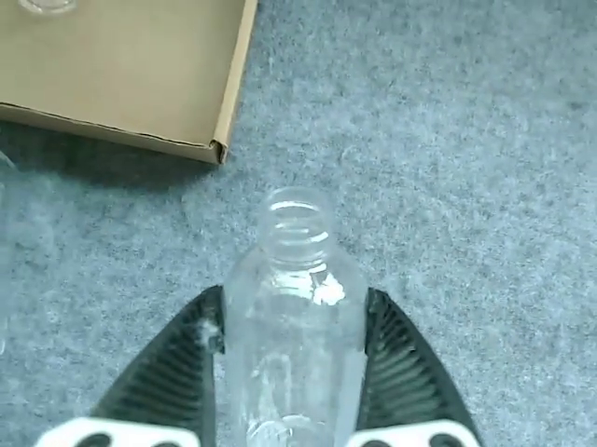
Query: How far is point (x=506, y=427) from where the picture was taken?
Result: Approx. 23.7 cm.
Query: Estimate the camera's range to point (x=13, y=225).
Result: Approx. 20.6 cm.
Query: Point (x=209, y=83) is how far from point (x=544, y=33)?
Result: Approx. 21.2 cm.
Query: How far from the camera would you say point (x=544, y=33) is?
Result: Approx. 26.7 cm.
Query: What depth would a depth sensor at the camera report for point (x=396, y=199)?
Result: Approx. 23.9 cm.
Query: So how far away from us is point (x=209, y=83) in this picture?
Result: Approx. 22.7 cm.
